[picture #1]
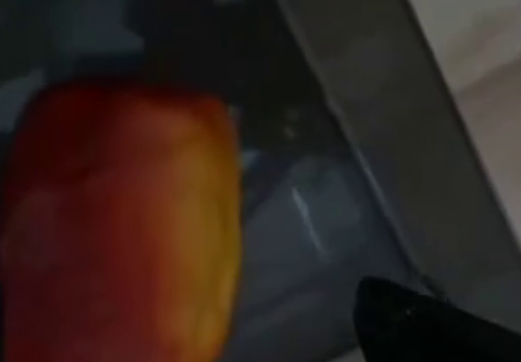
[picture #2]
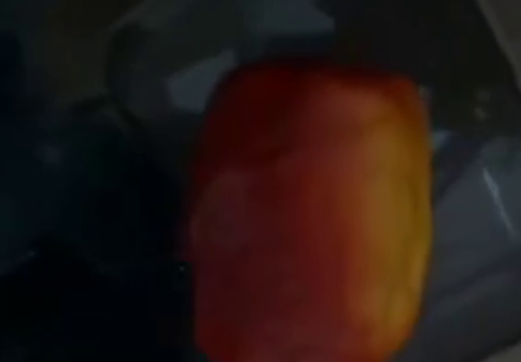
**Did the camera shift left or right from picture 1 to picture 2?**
left

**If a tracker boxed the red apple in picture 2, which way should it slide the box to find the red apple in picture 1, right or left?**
left

